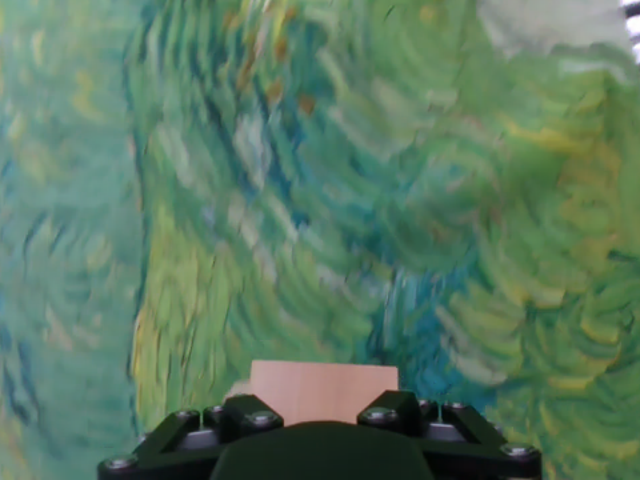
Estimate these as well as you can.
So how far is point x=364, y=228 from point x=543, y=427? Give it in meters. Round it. Roughly 0.16 m
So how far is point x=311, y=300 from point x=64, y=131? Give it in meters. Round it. Roughly 0.18 m
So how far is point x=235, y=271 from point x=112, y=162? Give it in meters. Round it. Roughly 0.10 m
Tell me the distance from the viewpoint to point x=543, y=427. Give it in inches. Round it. Roughly 15 in
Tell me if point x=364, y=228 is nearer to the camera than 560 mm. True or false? True
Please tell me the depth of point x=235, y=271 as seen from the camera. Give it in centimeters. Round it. Roughly 37 cm
